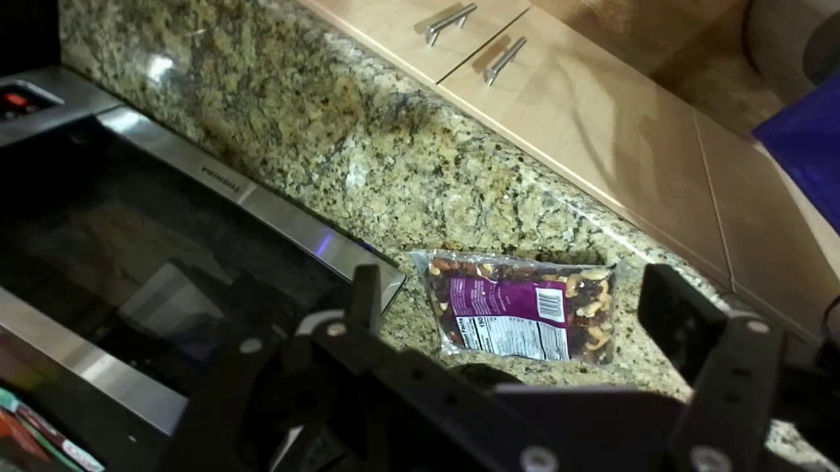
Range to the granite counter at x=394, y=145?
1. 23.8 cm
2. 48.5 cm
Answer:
2
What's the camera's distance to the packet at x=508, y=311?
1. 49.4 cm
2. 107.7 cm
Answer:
1
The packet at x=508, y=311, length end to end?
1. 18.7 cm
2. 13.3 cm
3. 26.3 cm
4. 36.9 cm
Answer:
1
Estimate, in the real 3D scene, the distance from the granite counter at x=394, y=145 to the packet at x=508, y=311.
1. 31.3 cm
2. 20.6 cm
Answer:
2
